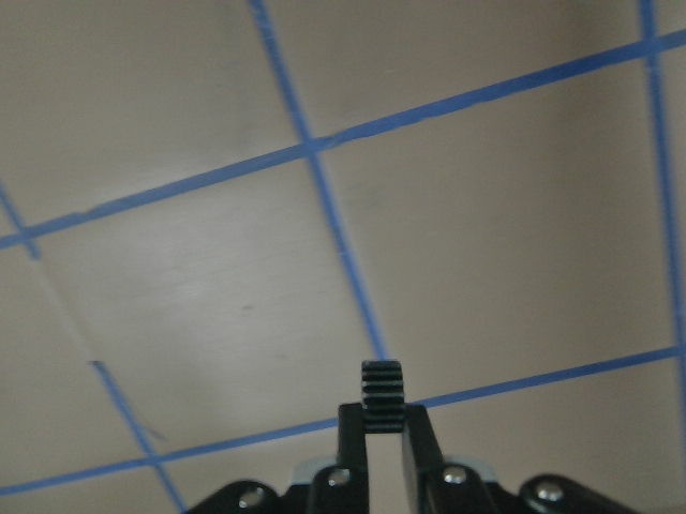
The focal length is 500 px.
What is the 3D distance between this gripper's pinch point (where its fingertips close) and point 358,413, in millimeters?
17

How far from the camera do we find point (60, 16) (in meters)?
0.35

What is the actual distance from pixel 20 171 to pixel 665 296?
511 millimetres

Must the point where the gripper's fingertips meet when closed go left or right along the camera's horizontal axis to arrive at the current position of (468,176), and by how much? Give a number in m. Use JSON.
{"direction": "right", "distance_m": 0.077}

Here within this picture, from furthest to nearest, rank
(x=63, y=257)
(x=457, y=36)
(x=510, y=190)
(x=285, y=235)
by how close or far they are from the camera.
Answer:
1. (x=63, y=257)
2. (x=285, y=235)
3. (x=510, y=190)
4. (x=457, y=36)

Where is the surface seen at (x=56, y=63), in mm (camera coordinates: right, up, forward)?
(-210, 141, 361)

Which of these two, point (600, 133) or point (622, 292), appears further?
point (622, 292)

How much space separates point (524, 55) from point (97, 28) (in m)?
0.29

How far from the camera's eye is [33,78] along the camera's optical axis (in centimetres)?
36.7

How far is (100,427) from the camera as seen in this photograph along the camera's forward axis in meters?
0.49

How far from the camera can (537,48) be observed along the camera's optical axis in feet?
1.07

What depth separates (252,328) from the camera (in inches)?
16.78

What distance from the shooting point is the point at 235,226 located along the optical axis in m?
0.39

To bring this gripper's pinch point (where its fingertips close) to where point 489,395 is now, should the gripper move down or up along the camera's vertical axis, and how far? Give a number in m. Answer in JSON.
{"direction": "down", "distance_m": 0.061}

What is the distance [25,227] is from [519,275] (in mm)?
403

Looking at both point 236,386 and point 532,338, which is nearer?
point 532,338

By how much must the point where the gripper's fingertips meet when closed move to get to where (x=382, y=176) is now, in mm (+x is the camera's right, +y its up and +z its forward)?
(15, 117, 206)

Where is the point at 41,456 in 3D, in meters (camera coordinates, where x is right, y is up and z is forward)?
(-0.314, -0.206, 0.511)

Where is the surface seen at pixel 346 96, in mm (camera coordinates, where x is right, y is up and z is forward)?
(1, 112, 349)

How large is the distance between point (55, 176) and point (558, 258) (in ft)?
1.30

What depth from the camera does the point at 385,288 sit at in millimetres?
399

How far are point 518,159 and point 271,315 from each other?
0.23 m

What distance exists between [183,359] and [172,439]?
9.6cm

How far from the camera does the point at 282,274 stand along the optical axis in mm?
405

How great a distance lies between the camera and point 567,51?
32.4 centimetres

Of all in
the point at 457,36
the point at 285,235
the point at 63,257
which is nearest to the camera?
the point at 457,36
